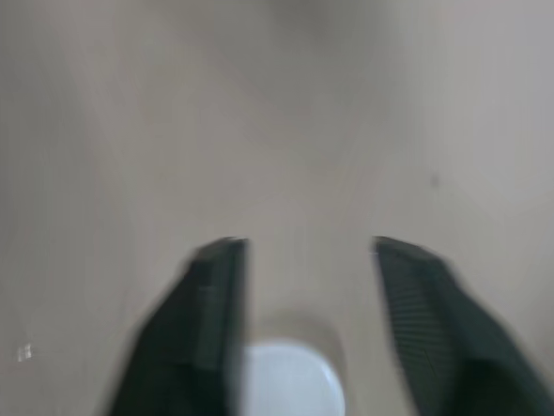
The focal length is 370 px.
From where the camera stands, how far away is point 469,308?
6.5 cm

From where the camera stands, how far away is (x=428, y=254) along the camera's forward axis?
80 millimetres

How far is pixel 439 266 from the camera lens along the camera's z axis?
0.076m

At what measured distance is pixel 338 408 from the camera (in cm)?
19.5

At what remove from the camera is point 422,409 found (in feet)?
0.229

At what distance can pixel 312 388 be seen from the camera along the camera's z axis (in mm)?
192

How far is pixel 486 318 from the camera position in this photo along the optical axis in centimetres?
6.4

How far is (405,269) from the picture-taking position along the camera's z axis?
0.261 feet
